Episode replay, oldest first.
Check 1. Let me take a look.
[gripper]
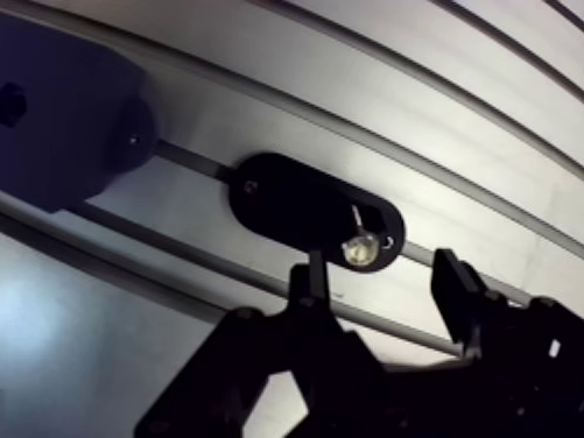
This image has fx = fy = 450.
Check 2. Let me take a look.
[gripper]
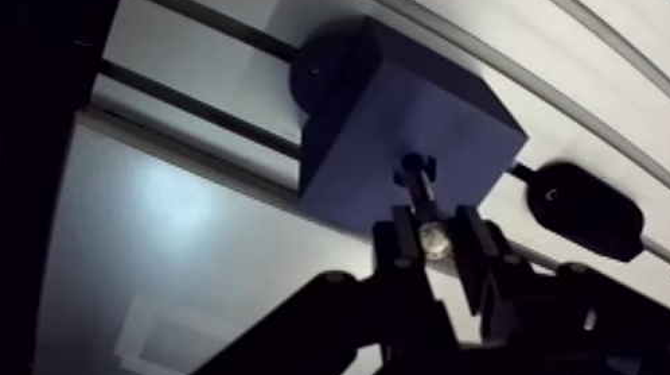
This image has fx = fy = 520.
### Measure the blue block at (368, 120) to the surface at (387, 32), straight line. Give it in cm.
Straight-line distance, the blue block at (368, 120) to the surface at (387, 32): 6.0 cm.

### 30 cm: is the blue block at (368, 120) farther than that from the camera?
nope

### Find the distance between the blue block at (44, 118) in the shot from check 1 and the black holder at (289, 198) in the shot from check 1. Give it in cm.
Going straight from the blue block at (44, 118) in the shot from check 1 to the black holder at (289, 198) in the shot from check 1 covers 13.2 cm.

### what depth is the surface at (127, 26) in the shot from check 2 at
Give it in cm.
The surface at (127, 26) in the shot from check 2 appears at a camera distance of 24.6 cm.

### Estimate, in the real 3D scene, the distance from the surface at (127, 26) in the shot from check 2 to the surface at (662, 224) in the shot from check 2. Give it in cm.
The Euclidean distance from the surface at (127, 26) in the shot from check 2 to the surface at (662, 224) in the shot from check 2 measures 38.4 cm.

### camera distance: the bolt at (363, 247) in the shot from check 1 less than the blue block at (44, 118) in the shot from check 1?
nope

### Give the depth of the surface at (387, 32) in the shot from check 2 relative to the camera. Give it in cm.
The surface at (387, 32) in the shot from check 2 has a depth from the camera of 24.0 cm.

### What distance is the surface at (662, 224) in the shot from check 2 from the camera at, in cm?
The surface at (662, 224) in the shot from check 2 sits 33.4 cm from the camera.

